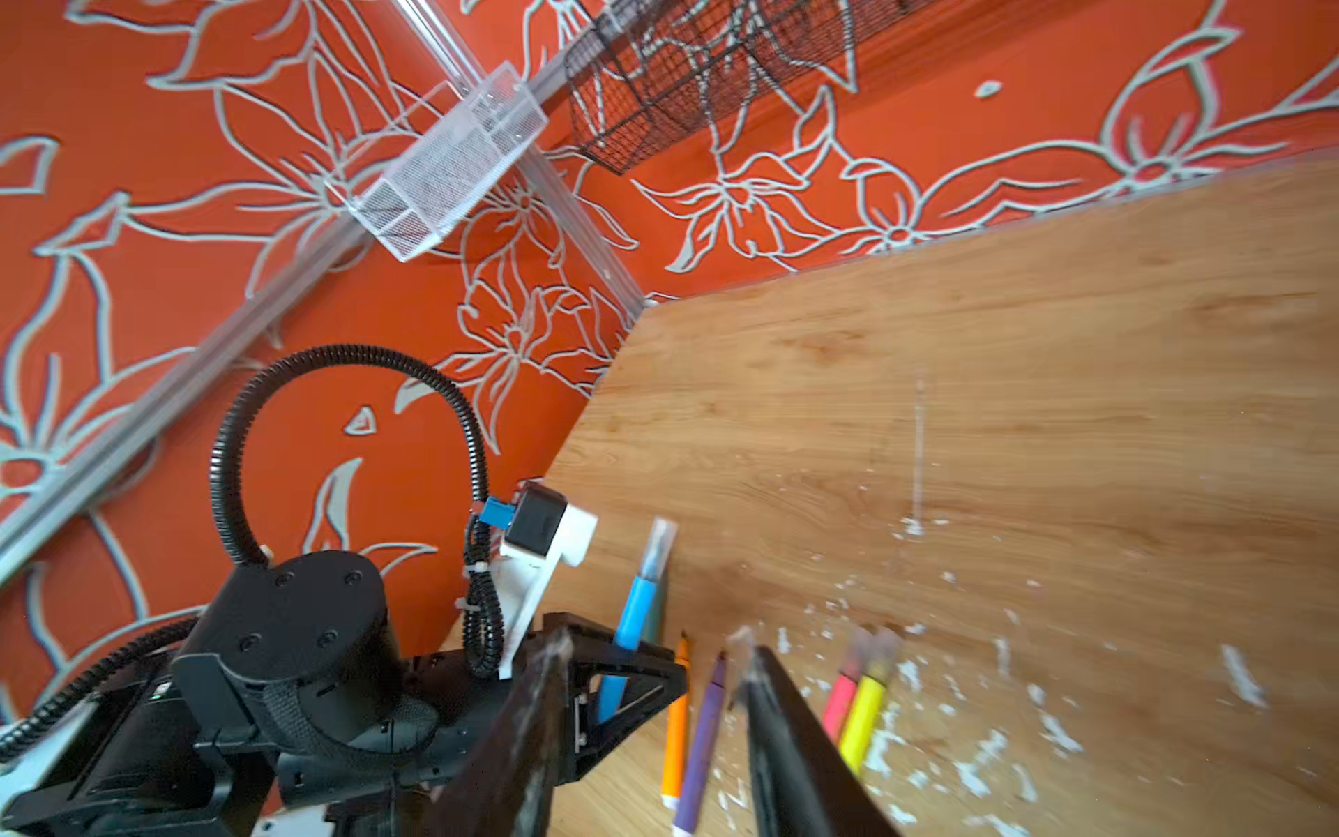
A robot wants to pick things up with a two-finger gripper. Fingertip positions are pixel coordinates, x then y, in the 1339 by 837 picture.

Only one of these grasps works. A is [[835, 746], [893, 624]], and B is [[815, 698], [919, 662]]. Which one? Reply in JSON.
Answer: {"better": "A", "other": "slips"}

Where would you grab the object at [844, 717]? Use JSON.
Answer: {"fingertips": [[831, 668], [902, 707]]}

